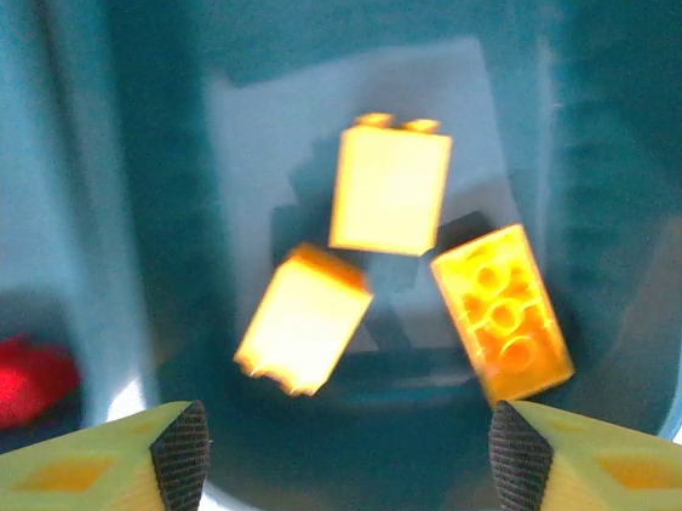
Does the spot at pixel column 623, row 299 appear deeper in the image than the spot at pixel column 653, row 457? Reply YES or NO.

YES.

What depth would a depth sensor at the camera report for the spot at pixel column 86, row 218?

13.1 centimetres.

I want the depth gap: how far behind the spot at pixel column 580, row 482 is the spot at pixel column 244, row 458?

10.4 centimetres.

Estimate how far the spot at pixel column 11, row 165 lies from the spot at pixel column 623, row 299 in the physical scene.

23.4 centimetres.

How far off is the spot at pixel column 395, row 118 from whoever took this picture?

18.3 centimetres.

What's the distance to the spot at pixel column 11, row 165 from the camera position?

18.7 centimetres.

